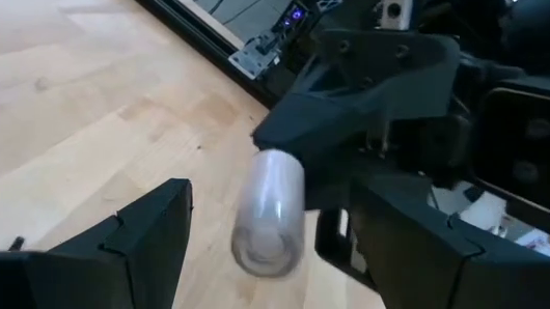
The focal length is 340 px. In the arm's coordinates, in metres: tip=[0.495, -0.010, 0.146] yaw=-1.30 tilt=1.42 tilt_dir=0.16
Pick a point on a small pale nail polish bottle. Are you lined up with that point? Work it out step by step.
Small pale nail polish bottle: at (269, 211)
Spot straight below the gripper: (269, 184)
Gap right in the picture ≈ -0.007 m
Gap up in the picture ≈ -0.020 m
Picture right, in the arm's axes = (cos(yaw), sin(yaw)) = (cos(-1.30), sin(-1.30)) = (0.267, -0.964)
Picture up, in the arm's axes = (-sin(yaw), cos(yaw)) = (0.964, 0.267)
Move = gap right * picture right + gap up * picture up = -0.007 * (0.267, -0.964) + (-0.020) * (0.964, 0.267) = (-0.021, 0.001) m
New position = tip + move = (0.495, -0.010) + (-0.021, 0.001) = (0.474, -0.009) m
Length of the move = sqrt((-0.021)^2 + 0.001^2) = 0.021 m
Lined up (within 0.02 m)? 0.021 >= 0.02, so no
